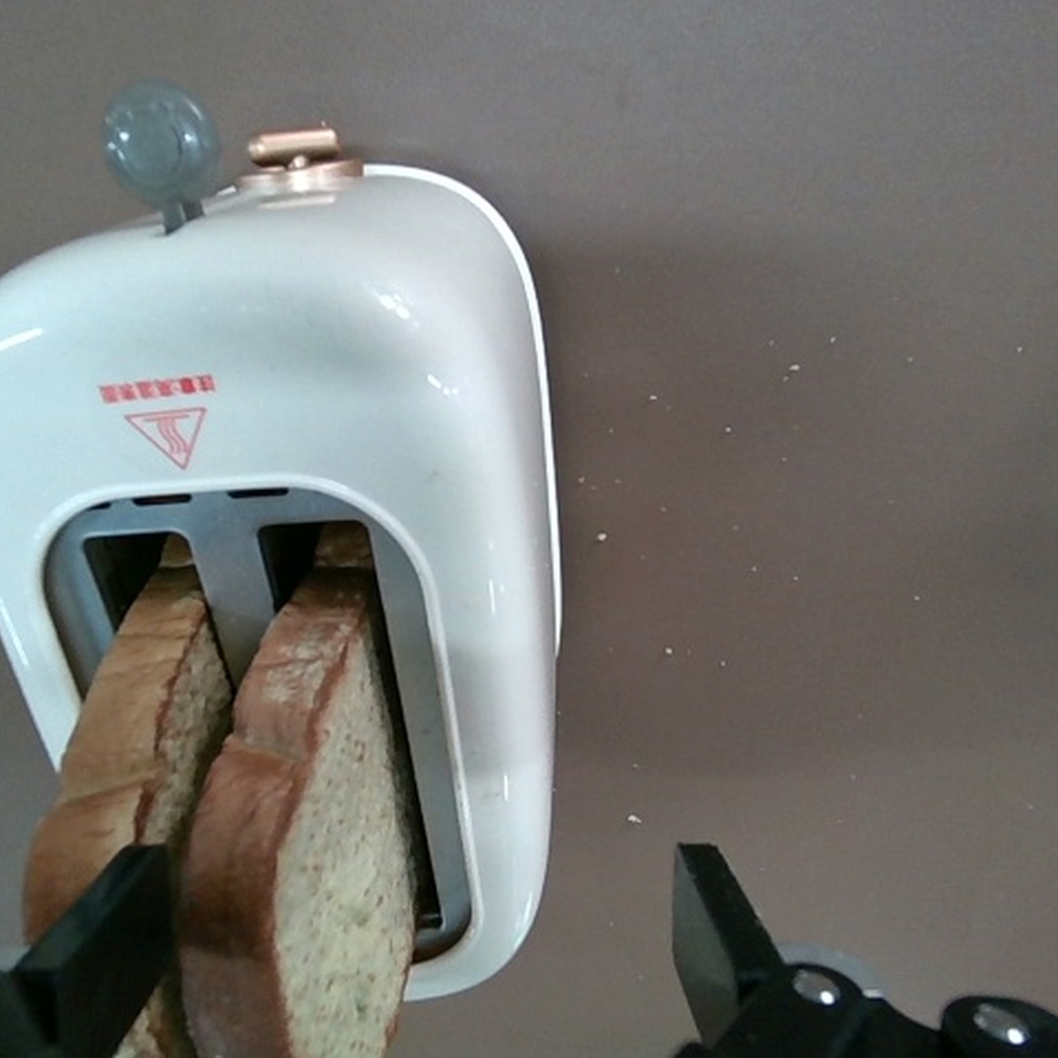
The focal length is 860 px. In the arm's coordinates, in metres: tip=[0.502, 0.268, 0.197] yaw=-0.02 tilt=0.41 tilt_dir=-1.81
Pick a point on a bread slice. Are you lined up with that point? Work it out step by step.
Bread slice: at (298, 915)
Spot straight below the gripper: (450, 719)
Error right in the picture ~ -0.022 m
Error up in the picture ~ -0.003 m
Picture right, in the arm's axes = (cos(yaw), sin(yaw)) = (cos(-0.02), sin(-0.02)) = (1.000, -0.020)
Picture up, in the arm's axes = (-sin(yaw), cos(yaw)) = (0.020, 1.000)
Move = error right * picture right + error up * picture up = -0.022 * (1.000, -0.020) + (-0.003) * (0.020, 1.000) = (-0.022, -0.003) m
Target = tip + move = (0.502, 0.268) + (-0.022, -0.003) = (0.480, 0.265) m
Distance to move = sqrt((-0.022)**2 + (-0.003)**2) = 0.022 m
Lined up (within 0.02 m)? 0.022 >= 0.02, so no
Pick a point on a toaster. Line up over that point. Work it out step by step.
Toaster: at (298, 351)
Spot straight below the gripper: (450, 719)
Error right in the picture ~ -0.027 m
Error up in the picture ~ 0.087 m
Picture right, in the arm's axes = (cos(yaw), sin(yaw)) = (cos(-0.02), sin(-0.02)) = (1.000, -0.020)
Picture up, in the arm's axes = (-sin(yaw), cos(yaw)) = (0.020, 1.000)
Move = error right * picture right + error up * picture up = -0.027 * (1.000, -0.020) + 0.087 * (0.020, 1.000) = (-0.025, 0.088) m
Target = tip + move = (0.502, 0.268) + (-0.025, 0.088) = (0.477, 0.356) m
Distance to move = sqrt((-0.025)**2 + 0.088**2) = 0.091 m
Lined up before moving (within 0.02 m)? 0.091 >= 0.02, so no
